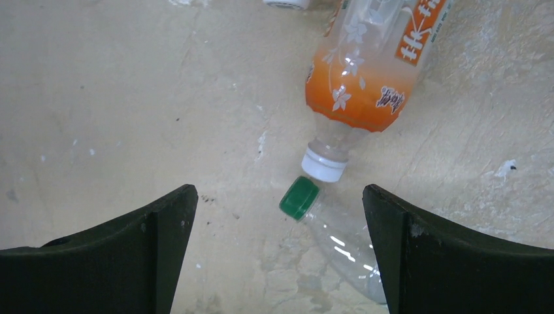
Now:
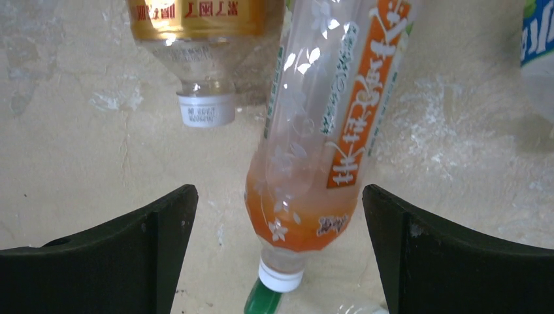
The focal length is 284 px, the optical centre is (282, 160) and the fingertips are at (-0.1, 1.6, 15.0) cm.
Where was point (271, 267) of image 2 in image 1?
[318, 152]
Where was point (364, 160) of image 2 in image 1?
[428, 45]
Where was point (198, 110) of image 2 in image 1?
out of view
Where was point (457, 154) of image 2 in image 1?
[504, 74]
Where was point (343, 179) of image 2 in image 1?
[409, 54]
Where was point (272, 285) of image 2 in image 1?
[315, 172]
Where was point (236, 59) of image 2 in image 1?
out of view
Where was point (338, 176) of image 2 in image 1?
[405, 48]
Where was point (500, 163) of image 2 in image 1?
[544, 88]
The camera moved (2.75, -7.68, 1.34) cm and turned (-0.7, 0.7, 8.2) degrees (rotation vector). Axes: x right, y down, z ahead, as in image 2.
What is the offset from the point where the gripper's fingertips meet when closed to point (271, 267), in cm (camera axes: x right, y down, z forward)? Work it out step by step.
Match in image 1: (318, 152)
Lens distortion: small
Without the rotation = (318, 152) rotated by (0.7, -0.7, -8.2) degrees = (313, 144)
Disparity in y = 144 - 267 = -123 px
Pixels from centre = 144 - 160 = -16 px
Depth = (focal length * move down - pixels from centre * move ahead) / disparity = (284 * (-7.68) - (-16) * 1.34) / (-123) = (-2181.12 - (-21.44)) / (-123) = -2159.68 / (-123) = 17.6 cm
Right of the camera = (x - centre x) * depth / focal length = (271 - 282) * 17.6 / 284 = -0.7 cm
Down from the camera = (y - centre y) * depth / focal length = (267 - 160) * 17.6 / 284 = 6.6 cm
From the fingertips = (right, down, depth) - fingertips = (-0.7, 6.6, 17.6) - (-0.1, 1.6, 15.0) = (-0.6, 5.0, 2.6) cm
Would the fingertips close on that exact spot? no
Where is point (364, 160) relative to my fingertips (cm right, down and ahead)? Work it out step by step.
Match in image 1: (428, 45)
Lens distortion: small
Without the rotation = (428, 45) rotated by (0.7, -0.7, -8.2) degrees = (406, 22)
Disparity in y = 22 - 160 = -138 px
Pixels from centre = 22 - 160 = -138 px
Depth = (focal length * move down - pixels from centre * move ahead) / disparity = (284 * (-7.68) - (-138) * 1.34) / (-138) = (-2181.12 - (-184.92)) / (-138) = -1996.2 / (-138) = 14.5 cm
Right of the camera = (x - centre x) * depth / focal length = (364 - 282) * 14.5 / 284 = 4.2 cm
Down from the camera = (y - centre y) * depth / focal length = (160 - 160) * 14.5 / 284 = 0.0 cm
From the fingertips = (right, down, depth) - fingertips = (4.2, 0.0, 14.5) - (-0.1, 1.6, 15.0) = (4.3, -1.6, -0.5) cm
Would the fingertips close on that exact spot? maybe
